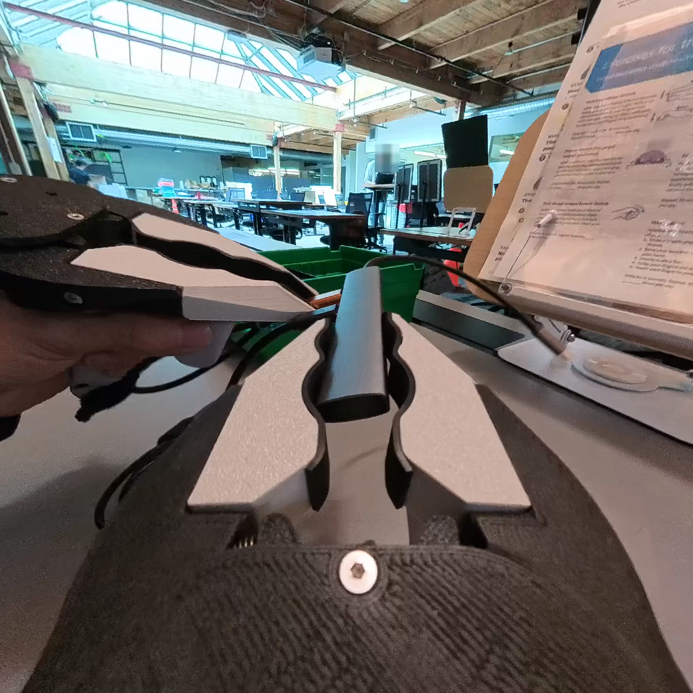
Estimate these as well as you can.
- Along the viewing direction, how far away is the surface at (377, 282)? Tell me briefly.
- About 16.6cm from the camera.
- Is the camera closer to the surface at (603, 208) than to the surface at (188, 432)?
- no
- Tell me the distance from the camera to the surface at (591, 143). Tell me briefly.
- 32.0cm.
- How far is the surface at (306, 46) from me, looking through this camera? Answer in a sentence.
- It's 453.4cm away.
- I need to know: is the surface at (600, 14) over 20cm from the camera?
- yes
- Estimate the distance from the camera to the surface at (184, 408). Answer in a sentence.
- That's 30.9cm.
